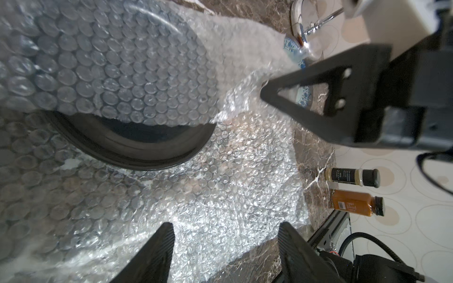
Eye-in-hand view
Does the TCP fall short of the bubble wrap at column 208, row 195 after 4 centimetres along its heading?
Answer:
yes
I need to line up with the bubble wrap at column 208, row 195. How far sideways, in centimeters?
Answer:
left 1.9 centimetres
